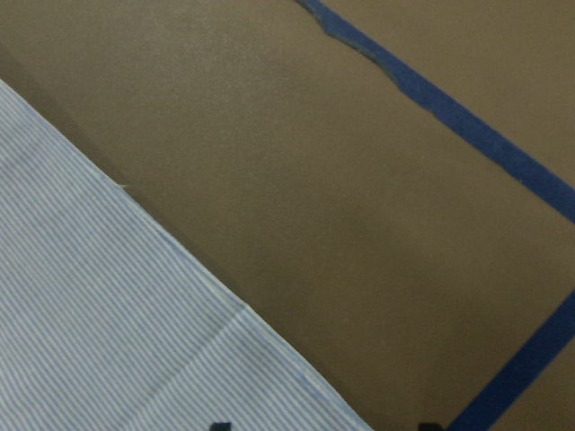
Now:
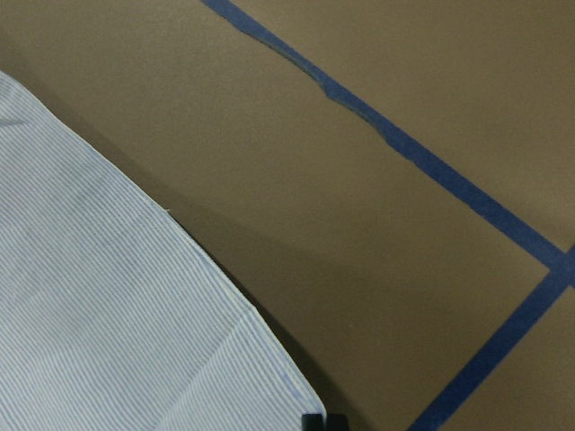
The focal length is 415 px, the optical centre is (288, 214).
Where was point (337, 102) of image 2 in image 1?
[335, 43]
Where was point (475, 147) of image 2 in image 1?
[511, 97]
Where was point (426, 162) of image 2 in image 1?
[448, 115]
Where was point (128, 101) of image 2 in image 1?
[76, 43]
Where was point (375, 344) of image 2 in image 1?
[382, 350]
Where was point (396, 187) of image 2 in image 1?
[410, 146]
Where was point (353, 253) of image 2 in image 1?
[354, 231]
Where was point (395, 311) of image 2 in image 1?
[409, 305]
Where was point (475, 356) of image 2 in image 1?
[515, 366]
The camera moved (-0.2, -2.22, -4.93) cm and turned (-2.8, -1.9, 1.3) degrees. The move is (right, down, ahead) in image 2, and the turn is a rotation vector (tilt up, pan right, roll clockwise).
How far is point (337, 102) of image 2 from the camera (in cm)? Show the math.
Same point in image 1: (335, 43)
Lens distortion: small
Without the rotation = (335, 43) rotated by (2.8, 1.9, -1.3) degrees = (346, 17)
Parallax in y = 17 - 102 = -85 px
Pixels from centre = 17 - 214 = -197 px
Depth = (focal length · move down - pixels from centre · move ahead) / parallax = (415 · (-2.22) - (-197) · (-4.93)) / (-85) = (-921.3 - 971.21) / (-85) = -1892.51 / (-85) = 22.3 cm
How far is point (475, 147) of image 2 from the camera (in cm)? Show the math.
Same point in image 1: (511, 97)
Lens distortion: small
Without the rotation = (511, 97) rotated by (2.8, 1.9, -1.3) degrees = (530, 67)
Parallax in y = 67 - 147 = -80 px
Pixels from centre = 67 - 214 = -147 px
Depth = (focal length · move down - pixels from centre · move ahead) / parallax = (415 · (-2.22) - (-147) · (-4.93)) / (-80) = (-921.3 - 724.71) / (-80) = -1646.01 / (-80) = 20.6 cm
